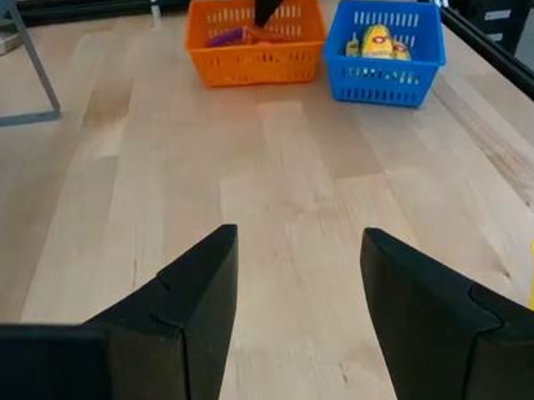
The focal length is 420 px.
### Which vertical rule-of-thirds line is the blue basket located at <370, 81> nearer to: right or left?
Right.

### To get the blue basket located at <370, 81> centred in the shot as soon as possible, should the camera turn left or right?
Right.

